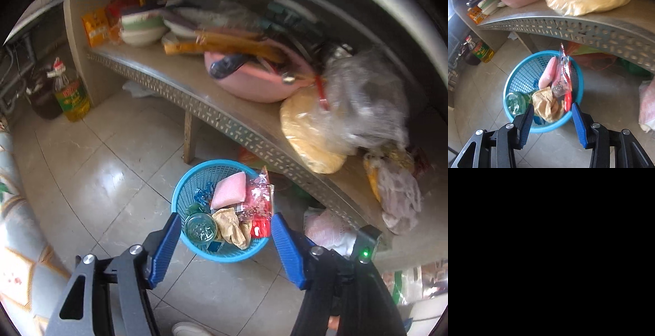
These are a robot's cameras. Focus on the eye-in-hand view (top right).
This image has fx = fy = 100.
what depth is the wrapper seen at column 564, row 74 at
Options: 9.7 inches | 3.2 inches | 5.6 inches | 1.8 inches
9.7 inches
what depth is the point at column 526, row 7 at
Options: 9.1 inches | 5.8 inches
9.1 inches
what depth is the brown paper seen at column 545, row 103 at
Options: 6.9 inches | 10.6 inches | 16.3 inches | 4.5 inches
10.6 inches
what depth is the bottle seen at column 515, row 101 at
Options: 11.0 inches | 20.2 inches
11.0 inches
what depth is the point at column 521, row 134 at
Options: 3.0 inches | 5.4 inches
3.0 inches
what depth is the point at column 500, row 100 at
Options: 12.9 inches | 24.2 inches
24.2 inches
